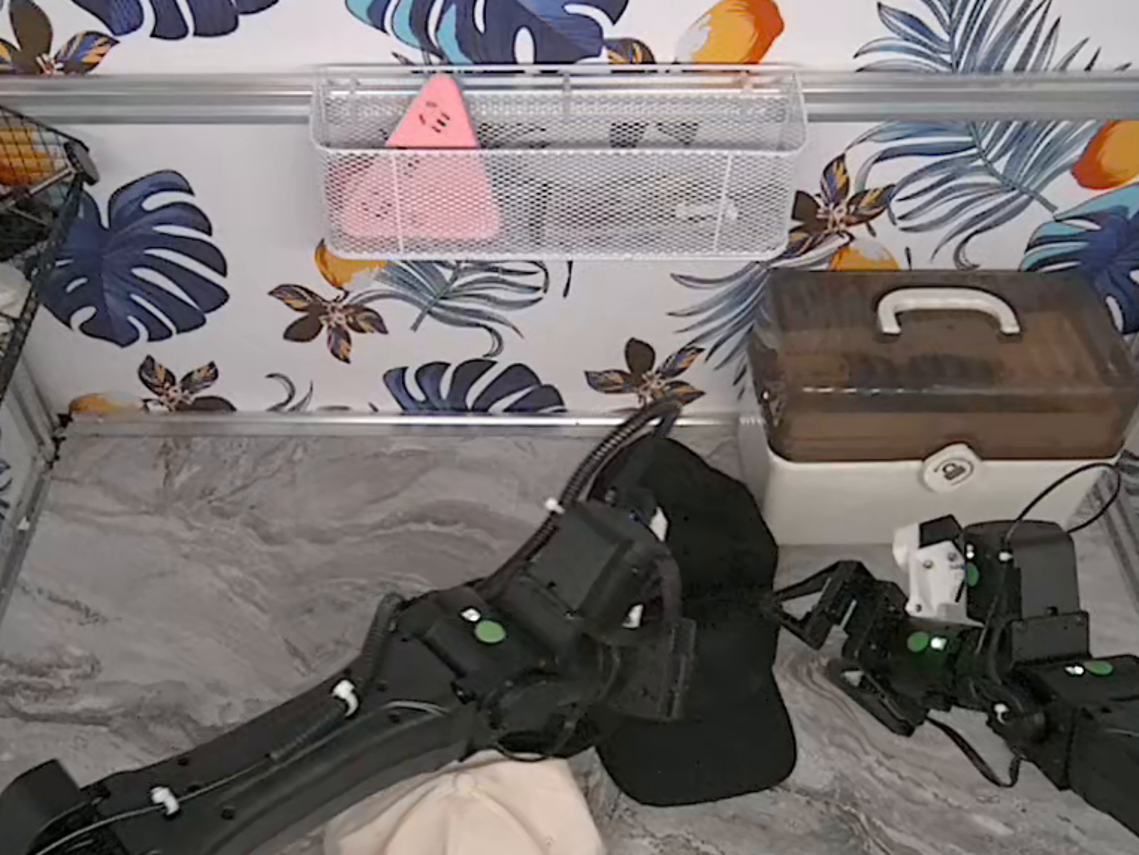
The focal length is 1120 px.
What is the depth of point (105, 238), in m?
1.087
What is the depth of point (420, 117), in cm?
89.8
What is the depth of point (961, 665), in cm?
72.7
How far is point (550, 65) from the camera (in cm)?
94.6
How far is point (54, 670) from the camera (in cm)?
103.9
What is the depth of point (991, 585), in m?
0.695
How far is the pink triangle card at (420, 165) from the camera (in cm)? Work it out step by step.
Physical span ≈ 11.6 cm
Edges: (420, 91), (420, 239)
Span in the image = 239 - 91 = 148 px
Distance from the camera = focal length * physical span / span in the image = 1120 * 11.6 / 148 = 87.8 cm
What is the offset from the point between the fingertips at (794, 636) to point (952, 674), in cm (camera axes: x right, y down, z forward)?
7.1, 1.5, -13.5
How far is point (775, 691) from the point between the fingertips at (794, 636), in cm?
16.6
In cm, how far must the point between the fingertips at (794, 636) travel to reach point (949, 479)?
26.9
